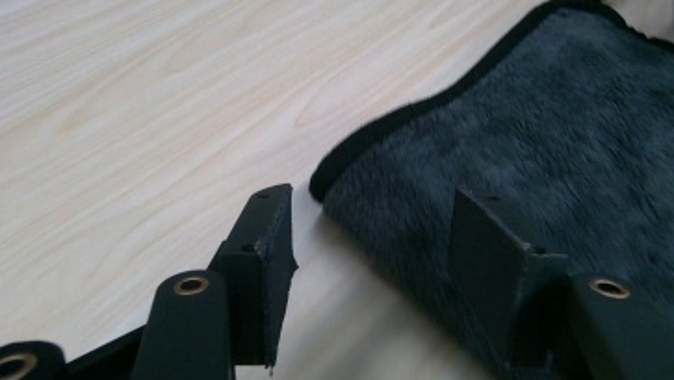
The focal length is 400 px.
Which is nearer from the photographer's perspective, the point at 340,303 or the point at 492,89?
the point at 340,303

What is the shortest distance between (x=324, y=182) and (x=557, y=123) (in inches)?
4.20

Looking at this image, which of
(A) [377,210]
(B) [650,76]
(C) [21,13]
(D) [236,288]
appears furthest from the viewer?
(C) [21,13]

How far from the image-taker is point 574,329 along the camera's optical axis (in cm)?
6.4

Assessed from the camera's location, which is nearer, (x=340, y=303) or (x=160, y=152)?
(x=340, y=303)

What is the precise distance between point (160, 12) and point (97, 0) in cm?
3.9

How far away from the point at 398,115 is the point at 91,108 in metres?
0.136

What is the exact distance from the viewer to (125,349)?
0.064 m

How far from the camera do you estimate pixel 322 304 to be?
133 mm

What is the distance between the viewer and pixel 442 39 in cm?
21.4

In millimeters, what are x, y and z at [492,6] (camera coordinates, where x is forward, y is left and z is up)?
(232, -90, 107)

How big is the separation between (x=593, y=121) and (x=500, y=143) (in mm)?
47

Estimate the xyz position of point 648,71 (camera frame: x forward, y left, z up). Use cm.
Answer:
(19.0, -14.8, 5.7)

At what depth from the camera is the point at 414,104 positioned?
0.536 feet

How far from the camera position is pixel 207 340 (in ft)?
0.183

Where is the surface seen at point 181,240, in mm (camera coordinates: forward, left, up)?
(145, 56, -18)

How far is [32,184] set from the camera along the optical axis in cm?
15.7

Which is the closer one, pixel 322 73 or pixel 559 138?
pixel 559 138

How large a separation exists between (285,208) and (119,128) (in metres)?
0.121

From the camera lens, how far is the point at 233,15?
221 millimetres

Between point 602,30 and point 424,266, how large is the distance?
0.574ft

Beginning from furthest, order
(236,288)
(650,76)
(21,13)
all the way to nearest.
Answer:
(21,13) → (650,76) → (236,288)

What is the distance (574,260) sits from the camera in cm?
12.5
